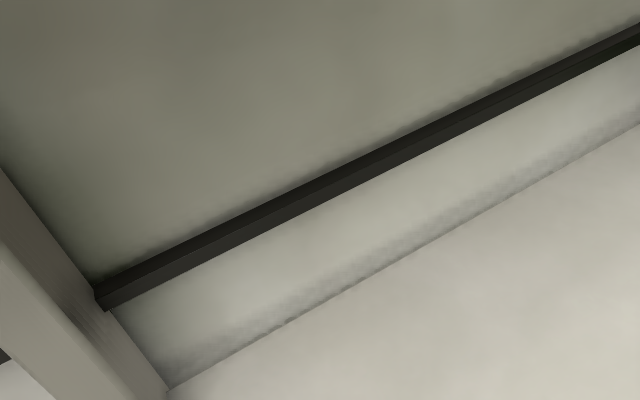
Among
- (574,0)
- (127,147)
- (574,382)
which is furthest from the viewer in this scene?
(574,0)

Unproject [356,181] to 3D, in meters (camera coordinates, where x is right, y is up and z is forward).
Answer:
(0.052, 0.026, 0.647)

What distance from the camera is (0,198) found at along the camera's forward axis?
412 millimetres

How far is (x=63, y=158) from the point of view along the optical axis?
48.1 centimetres

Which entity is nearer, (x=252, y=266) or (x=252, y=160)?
(x=252, y=160)

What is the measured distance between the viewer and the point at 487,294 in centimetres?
67.9

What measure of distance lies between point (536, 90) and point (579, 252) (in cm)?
26.5

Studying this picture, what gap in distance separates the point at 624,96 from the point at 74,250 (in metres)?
1.010

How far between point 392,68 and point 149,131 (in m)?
0.327

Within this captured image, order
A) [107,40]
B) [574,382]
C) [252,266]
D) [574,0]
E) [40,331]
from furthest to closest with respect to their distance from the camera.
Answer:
1. [574,0]
2. [252,266]
3. [574,382]
4. [107,40]
5. [40,331]

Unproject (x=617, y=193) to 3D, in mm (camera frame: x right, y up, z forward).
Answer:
(513, 11, 785)

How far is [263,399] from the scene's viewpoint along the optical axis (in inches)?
24.45

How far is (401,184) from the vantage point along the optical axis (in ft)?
2.411

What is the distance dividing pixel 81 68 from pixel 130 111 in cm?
6.2

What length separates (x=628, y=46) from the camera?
0.793 meters

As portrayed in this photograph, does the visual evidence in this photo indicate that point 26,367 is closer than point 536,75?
Yes

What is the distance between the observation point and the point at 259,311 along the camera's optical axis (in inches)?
28.36

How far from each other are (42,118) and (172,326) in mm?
336

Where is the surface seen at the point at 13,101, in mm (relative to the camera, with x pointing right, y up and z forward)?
(-294, 94, 436)

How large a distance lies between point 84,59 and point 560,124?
798 millimetres

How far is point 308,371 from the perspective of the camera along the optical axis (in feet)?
2.100

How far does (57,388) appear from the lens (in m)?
0.456

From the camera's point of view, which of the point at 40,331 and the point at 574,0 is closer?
the point at 40,331
